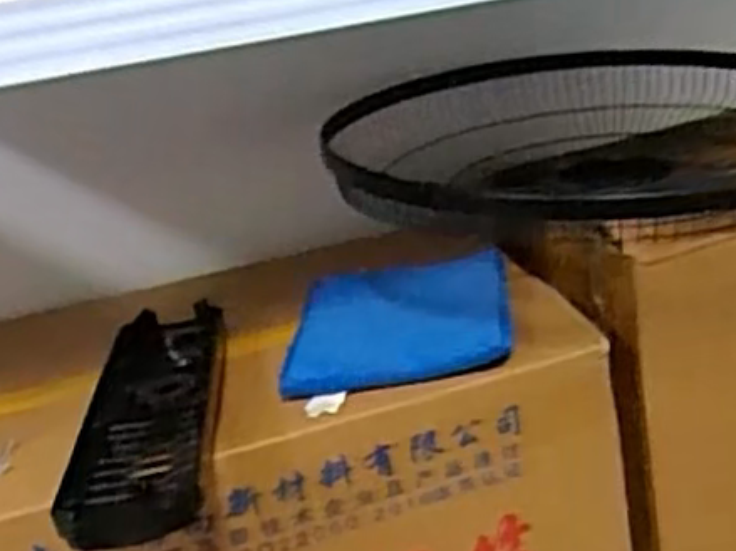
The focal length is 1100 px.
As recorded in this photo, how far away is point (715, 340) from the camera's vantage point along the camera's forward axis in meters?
0.889

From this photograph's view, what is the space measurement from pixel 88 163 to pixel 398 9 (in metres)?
0.517

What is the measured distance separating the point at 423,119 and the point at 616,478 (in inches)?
17.02

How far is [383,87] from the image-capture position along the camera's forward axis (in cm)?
108.0

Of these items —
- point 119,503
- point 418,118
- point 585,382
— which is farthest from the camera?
point 418,118

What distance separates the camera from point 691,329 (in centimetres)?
88.4

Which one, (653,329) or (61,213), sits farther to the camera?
(61,213)

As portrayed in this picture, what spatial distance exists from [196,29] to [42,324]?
0.534m

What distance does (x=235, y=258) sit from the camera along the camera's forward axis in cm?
117.4

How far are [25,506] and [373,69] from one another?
0.494 m

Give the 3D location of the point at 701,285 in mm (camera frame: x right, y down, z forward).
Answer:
(269, 8, 859)

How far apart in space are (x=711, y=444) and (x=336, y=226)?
440mm

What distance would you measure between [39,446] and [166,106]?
0.362 m

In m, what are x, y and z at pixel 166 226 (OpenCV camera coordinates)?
(-0.203, -0.050, 1.165)

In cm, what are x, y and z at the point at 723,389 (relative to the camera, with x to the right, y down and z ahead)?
(30.5, 9.8, 91.3)

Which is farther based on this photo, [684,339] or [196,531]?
[684,339]

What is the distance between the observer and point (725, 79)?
1109 mm

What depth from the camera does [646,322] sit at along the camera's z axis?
881 mm

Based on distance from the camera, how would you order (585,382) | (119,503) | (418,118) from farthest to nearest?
(418,118), (585,382), (119,503)

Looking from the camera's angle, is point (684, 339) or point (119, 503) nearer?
point (119, 503)

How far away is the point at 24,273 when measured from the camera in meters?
1.160

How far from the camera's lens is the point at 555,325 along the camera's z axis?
88.3 cm

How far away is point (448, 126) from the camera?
113.9 cm
